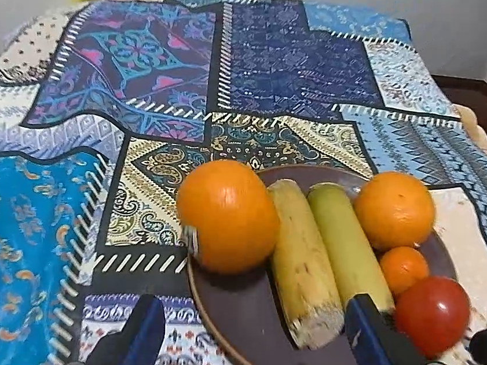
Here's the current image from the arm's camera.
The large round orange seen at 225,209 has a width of 5.3 cm.
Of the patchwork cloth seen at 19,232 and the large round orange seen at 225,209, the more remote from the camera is the patchwork cloth.
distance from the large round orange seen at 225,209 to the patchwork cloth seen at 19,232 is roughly 16.0 cm
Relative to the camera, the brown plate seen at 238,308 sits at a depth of 20.5 cm.
